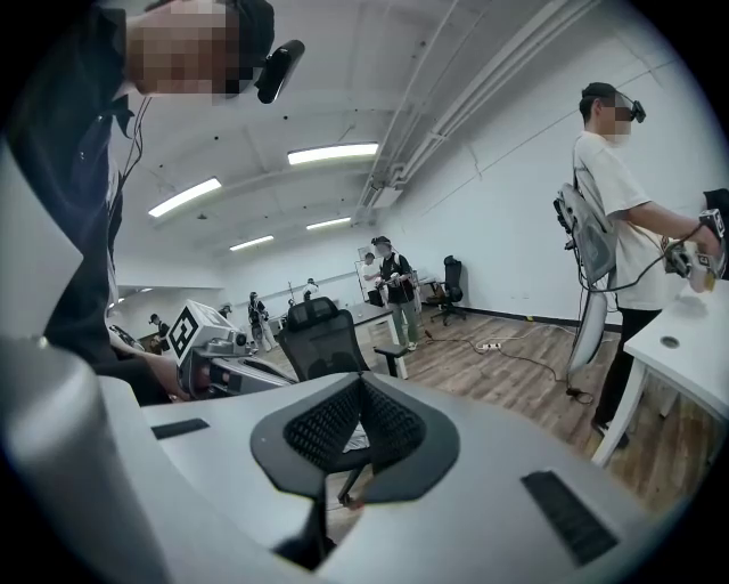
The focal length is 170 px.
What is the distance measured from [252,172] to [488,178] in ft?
12.79

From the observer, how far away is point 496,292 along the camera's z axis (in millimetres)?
2325

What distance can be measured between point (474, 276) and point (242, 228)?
596.7 centimetres

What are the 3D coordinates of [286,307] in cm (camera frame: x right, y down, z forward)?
(-253.2, 56.3, 520.4)

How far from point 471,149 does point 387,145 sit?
5.084 ft

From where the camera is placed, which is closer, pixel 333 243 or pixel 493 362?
pixel 493 362

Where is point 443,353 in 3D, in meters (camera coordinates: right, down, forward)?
(0.959, 0.780, 1.951)

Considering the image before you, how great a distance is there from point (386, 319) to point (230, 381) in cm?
149.3

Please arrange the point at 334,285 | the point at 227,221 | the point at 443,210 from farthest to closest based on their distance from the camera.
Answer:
1. the point at 334,285
2. the point at 227,221
3. the point at 443,210

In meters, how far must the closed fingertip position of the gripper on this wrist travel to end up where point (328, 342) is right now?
1.06

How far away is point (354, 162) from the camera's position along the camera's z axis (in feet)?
10.22

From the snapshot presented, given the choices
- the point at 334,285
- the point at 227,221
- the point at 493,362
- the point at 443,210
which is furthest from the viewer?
the point at 334,285

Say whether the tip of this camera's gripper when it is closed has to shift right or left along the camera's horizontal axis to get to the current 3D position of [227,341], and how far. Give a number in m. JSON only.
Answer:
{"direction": "left", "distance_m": 0.179}

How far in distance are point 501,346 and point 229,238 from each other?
6.76 meters

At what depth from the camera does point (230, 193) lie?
8.543ft

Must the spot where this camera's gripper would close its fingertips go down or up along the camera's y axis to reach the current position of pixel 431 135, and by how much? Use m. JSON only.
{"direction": "up", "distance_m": 2.143}

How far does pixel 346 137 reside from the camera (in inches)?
90.86

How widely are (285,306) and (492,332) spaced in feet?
17.54

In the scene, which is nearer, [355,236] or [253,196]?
[253,196]

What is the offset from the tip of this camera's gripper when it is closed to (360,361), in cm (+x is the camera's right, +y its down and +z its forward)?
(-2.8, 42.2, 99.4)

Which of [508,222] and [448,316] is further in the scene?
[448,316]

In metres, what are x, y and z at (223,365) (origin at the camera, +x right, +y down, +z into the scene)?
(-0.162, 0.087, 0.155)

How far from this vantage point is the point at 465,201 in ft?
7.86

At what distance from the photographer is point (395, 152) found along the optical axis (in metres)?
2.78

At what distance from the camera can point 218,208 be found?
9.867 feet

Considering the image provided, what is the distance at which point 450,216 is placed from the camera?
2816 millimetres

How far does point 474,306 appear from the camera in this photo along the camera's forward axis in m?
2.82
